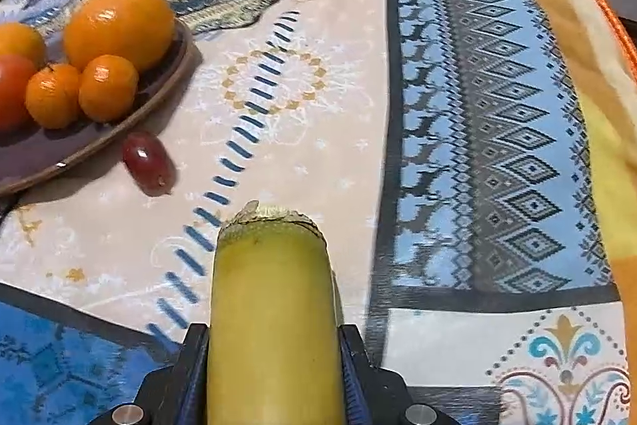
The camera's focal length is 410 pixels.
**Question:** Is a rightward sweep from the image centre the one that risks meeting the grape seen at (145, 158)?
a) yes b) no
**Answer:** b

**Question:** A puck slides from the grape seen at (145, 158) horizontally toward the left border of the image. Will it go over the image's central vertical line?
a) no b) yes
**Answer:** a

